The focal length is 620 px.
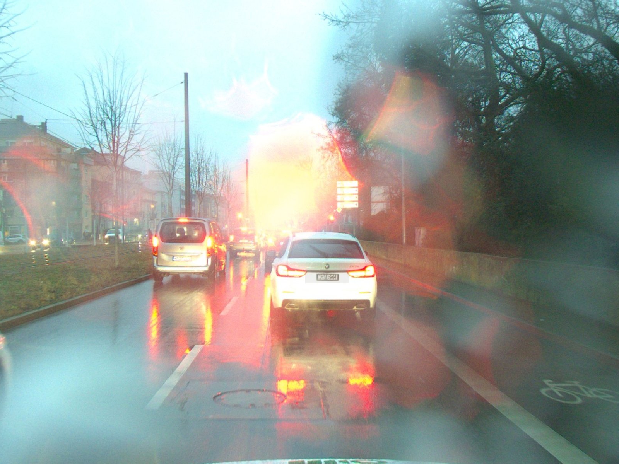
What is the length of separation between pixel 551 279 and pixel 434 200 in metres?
13.3

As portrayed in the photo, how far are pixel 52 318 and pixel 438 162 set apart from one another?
725 inches

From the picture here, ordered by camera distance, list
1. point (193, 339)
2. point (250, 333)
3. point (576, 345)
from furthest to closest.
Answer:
point (193, 339)
point (250, 333)
point (576, 345)

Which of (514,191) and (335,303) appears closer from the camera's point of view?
(335,303)

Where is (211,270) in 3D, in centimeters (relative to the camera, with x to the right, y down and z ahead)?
(-273, 101, 1728)

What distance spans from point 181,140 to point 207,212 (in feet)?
48.0

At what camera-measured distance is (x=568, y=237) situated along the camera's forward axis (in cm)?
1446

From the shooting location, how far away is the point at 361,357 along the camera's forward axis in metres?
9.82

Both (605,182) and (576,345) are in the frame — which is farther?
(605,182)

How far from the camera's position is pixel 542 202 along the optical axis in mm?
15557

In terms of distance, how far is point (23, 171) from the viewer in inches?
1857

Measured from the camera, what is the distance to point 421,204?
25960 mm

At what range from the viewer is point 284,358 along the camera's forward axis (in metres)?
9.76

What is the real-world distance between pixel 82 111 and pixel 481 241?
534 inches

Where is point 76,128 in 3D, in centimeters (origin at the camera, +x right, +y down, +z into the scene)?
(-771, -326, 2065)

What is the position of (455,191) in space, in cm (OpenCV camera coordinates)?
(545, -146, 2342)

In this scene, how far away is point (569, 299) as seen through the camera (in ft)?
35.6

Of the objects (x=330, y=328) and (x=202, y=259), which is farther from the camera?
(x=202, y=259)

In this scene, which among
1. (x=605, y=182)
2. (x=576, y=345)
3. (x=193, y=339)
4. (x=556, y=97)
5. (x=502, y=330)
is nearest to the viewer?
(x=576, y=345)

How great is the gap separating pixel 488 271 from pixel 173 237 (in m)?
8.38

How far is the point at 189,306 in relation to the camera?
17215mm

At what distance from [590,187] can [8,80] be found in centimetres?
1086

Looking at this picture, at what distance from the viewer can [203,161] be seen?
4113 centimetres
